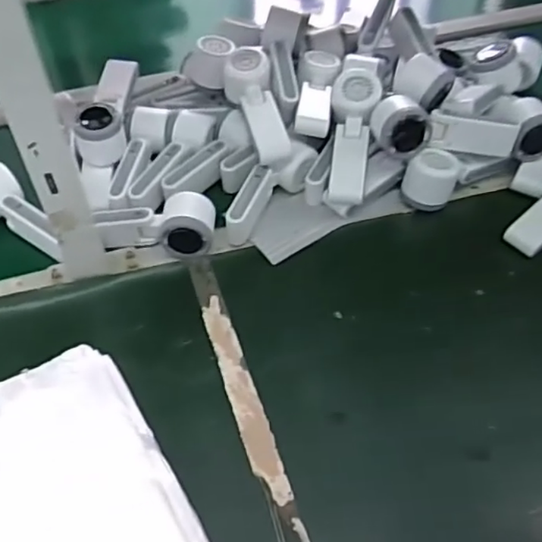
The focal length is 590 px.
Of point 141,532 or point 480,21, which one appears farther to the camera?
point 480,21

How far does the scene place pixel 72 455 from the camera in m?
0.48

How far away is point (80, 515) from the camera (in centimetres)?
45.0

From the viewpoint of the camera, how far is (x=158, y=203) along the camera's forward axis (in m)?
0.70

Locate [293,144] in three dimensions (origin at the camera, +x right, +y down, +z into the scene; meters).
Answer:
(0.026, -0.149, 0.721)

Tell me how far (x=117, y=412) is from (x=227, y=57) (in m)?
0.47

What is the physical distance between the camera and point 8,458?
0.47m

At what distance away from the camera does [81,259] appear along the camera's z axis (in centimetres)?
65.2

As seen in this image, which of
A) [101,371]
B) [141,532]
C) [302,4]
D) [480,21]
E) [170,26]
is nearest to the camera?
[141,532]

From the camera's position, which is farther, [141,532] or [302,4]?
[302,4]

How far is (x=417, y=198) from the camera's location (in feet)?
2.33

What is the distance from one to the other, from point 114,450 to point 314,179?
0.38m

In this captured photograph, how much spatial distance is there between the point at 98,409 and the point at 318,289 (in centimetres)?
26.6

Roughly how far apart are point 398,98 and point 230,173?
0.695ft

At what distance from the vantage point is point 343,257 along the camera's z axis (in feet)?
2.21

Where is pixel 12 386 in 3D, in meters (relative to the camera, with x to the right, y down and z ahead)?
(-0.228, 0.102, 0.512)

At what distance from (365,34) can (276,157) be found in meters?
0.24

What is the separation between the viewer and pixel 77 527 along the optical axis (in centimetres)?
44.4

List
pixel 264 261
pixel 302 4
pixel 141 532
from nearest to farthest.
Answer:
pixel 141 532
pixel 264 261
pixel 302 4

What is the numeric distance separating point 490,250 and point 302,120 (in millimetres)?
264

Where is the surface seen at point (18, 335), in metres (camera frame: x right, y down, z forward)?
(-0.253, 0.065, 0.586)

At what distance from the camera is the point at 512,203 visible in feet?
2.36

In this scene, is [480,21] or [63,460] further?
[480,21]
